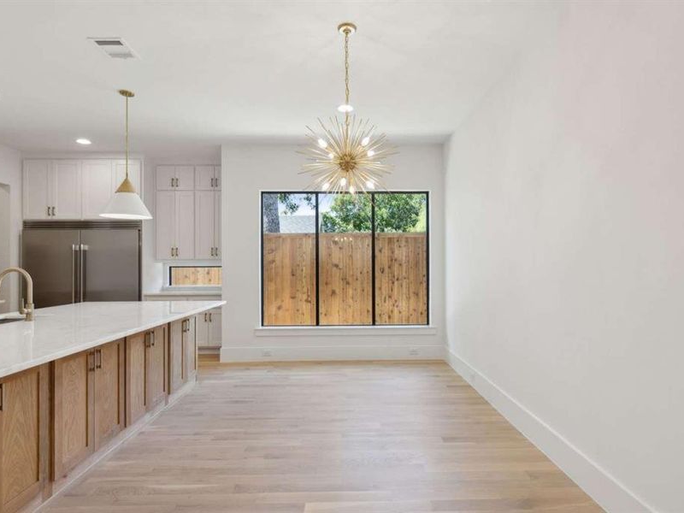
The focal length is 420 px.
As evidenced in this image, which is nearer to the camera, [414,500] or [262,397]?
[414,500]

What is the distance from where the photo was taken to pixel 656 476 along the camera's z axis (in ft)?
5.89

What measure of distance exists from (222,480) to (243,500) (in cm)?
27

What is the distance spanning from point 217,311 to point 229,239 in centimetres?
112

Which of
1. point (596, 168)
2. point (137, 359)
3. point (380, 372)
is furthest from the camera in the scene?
point (380, 372)

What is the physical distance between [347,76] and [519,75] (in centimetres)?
129

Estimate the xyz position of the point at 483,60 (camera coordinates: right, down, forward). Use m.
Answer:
(1.07, -1.48, 3.16)

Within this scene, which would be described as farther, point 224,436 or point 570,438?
point 224,436

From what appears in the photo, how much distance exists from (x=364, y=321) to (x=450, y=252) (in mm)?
1431

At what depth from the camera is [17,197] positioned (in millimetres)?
5593

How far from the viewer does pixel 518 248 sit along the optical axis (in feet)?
10.3

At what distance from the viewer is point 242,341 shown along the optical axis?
5388 millimetres

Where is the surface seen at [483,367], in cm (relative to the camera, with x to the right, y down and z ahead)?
(133, 104, 395)

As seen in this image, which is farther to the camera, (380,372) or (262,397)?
(380,372)

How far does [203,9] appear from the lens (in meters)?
2.54

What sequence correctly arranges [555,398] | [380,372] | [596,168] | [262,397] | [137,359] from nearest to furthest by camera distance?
[596,168], [555,398], [137,359], [262,397], [380,372]

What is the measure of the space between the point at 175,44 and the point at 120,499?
2.84 metres

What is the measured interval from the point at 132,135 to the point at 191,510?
13.9 ft

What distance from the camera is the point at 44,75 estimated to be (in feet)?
11.2

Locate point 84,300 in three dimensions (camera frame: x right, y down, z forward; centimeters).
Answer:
(-333, 57, 549)

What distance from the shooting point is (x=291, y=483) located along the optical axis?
2406 mm

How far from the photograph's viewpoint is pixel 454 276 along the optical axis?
4932 millimetres

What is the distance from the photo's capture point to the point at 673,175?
66.4 inches
